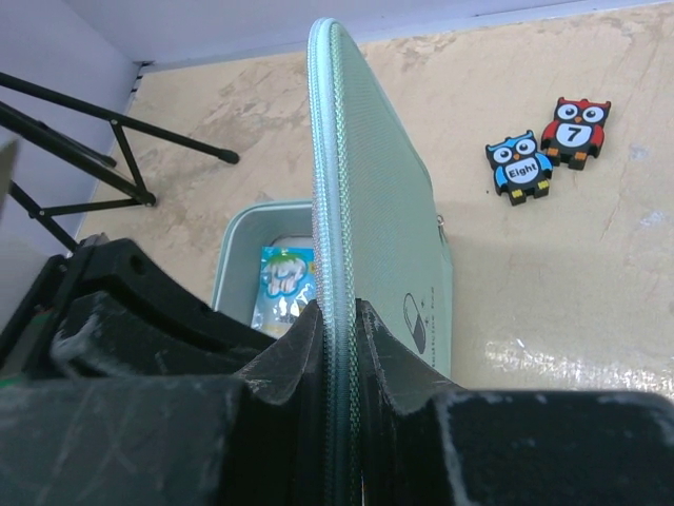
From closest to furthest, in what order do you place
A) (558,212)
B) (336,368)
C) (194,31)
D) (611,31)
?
(336,368) → (558,212) → (611,31) → (194,31)

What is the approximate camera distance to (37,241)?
0.666 m

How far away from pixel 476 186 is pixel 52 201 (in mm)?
674

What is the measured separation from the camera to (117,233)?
2.090 ft

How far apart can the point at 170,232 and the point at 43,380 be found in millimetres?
524

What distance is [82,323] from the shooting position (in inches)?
4.42

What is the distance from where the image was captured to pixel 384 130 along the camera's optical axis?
18.3 centimetres

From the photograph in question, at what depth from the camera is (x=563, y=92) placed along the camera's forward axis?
0.436 meters

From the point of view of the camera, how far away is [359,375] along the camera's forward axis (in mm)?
110

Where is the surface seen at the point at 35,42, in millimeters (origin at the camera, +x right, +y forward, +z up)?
(-492, 650, 344)

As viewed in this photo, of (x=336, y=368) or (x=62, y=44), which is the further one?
(x=62, y=44)

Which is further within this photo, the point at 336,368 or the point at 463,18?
the point at 463,18

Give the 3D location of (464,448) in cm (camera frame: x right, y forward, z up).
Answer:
(0.9, 3.1, -1.4)

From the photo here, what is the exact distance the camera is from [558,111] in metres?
0.412

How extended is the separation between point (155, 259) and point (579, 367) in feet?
1.750

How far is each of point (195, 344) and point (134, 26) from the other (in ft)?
2.499

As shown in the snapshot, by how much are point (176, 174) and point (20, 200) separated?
0.212m

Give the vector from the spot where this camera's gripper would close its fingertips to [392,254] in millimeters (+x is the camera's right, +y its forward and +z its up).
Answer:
(21, 23, 20)

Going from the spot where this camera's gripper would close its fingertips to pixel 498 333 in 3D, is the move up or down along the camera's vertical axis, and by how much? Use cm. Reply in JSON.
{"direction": "down", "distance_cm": 5.1}

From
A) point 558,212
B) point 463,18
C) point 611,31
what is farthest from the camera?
point 463,18

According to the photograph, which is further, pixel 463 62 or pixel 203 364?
pixel 463 62

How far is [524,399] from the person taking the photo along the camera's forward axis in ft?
0.108

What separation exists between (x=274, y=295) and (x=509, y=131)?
310mm

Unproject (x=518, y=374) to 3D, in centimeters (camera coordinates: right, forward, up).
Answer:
(15.5, 36.7, -10.3)

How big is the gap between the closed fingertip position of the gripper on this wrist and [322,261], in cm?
3.1

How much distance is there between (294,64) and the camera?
0.608 metres

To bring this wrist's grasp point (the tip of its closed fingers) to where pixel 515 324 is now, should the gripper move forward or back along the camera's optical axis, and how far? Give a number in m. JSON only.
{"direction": "forward", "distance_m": 0.233}
